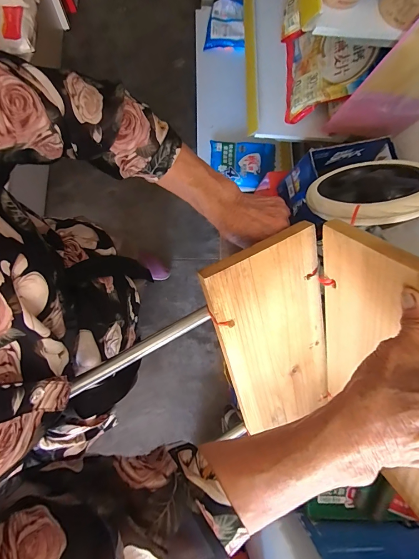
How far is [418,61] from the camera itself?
599 mm

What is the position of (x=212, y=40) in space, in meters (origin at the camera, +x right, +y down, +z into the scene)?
(0.012, -1.073, 1.248)

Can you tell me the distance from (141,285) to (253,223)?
943 mm

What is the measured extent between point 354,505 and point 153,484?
1.419 feet

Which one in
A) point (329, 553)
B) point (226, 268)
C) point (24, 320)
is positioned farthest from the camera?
point (329, 553)

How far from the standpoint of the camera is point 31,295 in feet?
0.732

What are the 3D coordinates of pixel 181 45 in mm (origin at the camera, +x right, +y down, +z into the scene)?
(-148, -1264, 1482)

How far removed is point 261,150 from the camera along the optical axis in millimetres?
1246

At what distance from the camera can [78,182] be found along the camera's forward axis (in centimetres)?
123.5

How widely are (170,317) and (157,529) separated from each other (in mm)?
1007

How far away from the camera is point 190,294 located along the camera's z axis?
1.271m

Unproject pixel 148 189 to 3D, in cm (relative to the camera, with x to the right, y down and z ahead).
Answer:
(-27.4, -40.9, 129.3)

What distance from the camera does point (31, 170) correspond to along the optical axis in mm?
1149

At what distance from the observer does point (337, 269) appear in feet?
1.155

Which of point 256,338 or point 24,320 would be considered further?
point 256,338

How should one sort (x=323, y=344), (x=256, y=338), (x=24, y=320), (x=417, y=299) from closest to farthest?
(x=24, y=320) → (x=417, y=299) → (x=256, y=338) → (x=323, y=344)

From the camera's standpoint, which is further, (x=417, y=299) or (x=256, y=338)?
(x=256, y=338)

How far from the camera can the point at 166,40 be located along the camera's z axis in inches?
57.51

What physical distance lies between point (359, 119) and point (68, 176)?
1075 mm

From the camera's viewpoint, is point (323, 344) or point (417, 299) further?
point (323, 344)

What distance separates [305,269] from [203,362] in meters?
0.940

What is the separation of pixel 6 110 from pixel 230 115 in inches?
52.83

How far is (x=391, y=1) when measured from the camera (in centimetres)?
50.8
